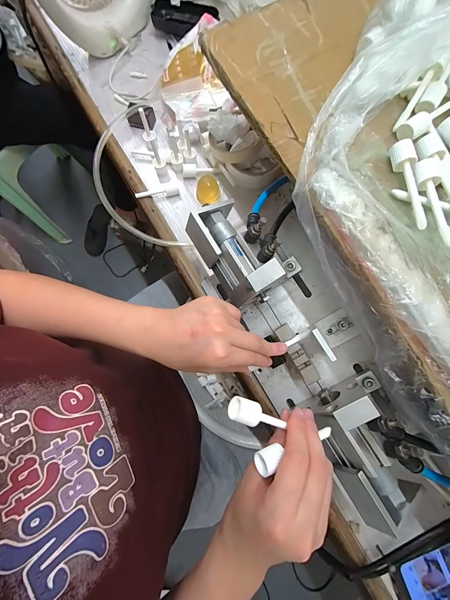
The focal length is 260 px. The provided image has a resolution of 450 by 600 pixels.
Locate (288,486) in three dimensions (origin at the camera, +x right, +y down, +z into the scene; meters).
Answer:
(0.044, 0.130, 0.180)

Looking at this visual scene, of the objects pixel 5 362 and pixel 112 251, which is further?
pixel 112 251

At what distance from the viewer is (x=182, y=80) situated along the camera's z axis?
1.298 ft

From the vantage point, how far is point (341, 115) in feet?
0.76

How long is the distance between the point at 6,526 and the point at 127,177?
0.40 metres

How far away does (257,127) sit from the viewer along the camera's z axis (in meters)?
0.26

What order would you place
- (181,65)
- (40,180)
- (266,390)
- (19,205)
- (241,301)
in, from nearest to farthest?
(241,301) → (266,390) → (181,65) → (19,205) → (40,180)

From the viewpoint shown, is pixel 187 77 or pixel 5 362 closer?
pixel 5 362

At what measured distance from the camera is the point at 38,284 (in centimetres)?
28.5

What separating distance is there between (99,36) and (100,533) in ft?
2.13

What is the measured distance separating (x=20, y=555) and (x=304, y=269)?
33.1cm

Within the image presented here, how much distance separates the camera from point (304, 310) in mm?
318

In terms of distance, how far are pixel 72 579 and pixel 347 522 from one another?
0.31 meters

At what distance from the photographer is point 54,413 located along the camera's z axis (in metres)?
0.19

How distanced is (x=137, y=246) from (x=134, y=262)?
72 millimetres

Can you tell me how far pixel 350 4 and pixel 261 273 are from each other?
1.047 feet

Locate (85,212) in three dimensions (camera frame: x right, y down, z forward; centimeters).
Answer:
(-77.6, -48.8, 143.6)

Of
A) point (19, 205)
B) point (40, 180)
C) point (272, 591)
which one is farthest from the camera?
point (40, 180)

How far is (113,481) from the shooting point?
7.87 inches

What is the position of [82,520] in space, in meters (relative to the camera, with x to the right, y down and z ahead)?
(-0.095, 0.148, 0.172)

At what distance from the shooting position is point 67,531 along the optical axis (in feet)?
0.54

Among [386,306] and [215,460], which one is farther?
[215,460]

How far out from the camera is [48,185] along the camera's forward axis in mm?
1302
